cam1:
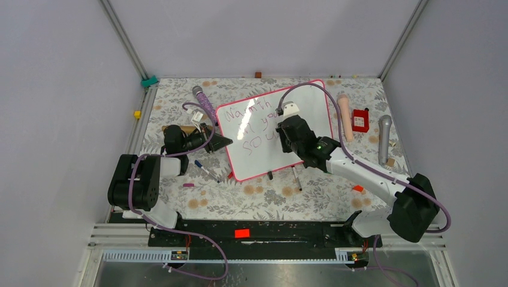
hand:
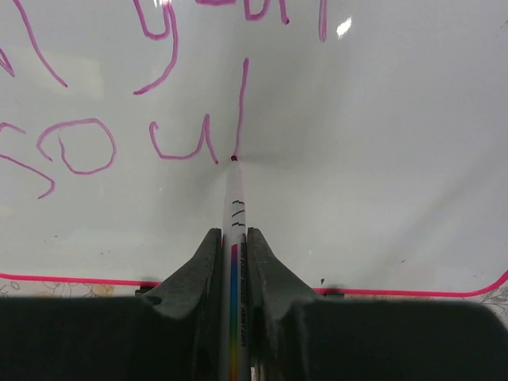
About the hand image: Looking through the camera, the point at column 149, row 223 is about 9 inches away.
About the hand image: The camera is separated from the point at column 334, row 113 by 7 inches.
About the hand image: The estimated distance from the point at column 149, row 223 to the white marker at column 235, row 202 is 4 inches.
